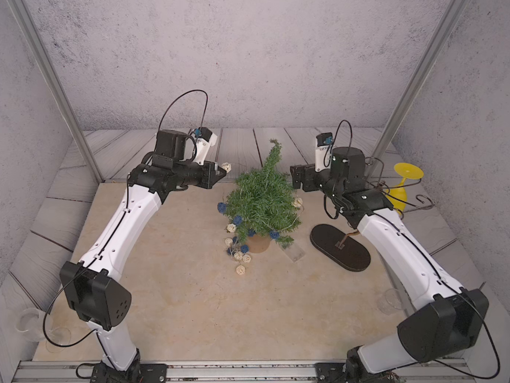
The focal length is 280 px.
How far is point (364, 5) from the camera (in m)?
0.782
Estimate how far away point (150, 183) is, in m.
0.549
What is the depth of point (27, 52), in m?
0.820
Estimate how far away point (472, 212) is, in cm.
74.4
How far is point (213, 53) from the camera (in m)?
0.876
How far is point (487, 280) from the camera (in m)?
0.706
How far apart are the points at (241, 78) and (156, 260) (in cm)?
69.2
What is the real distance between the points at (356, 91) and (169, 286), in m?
0.924
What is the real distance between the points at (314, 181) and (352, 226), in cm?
16.7
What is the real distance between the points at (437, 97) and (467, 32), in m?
0.174
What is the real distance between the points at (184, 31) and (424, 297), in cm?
87.3
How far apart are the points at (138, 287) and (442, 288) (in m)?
0.802
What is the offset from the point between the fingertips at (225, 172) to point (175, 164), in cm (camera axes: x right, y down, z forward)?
-12.1, -0.6, -12.3
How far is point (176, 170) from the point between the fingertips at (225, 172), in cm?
17.5
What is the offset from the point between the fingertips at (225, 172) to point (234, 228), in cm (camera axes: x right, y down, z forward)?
3.2, 16.5, 12.3
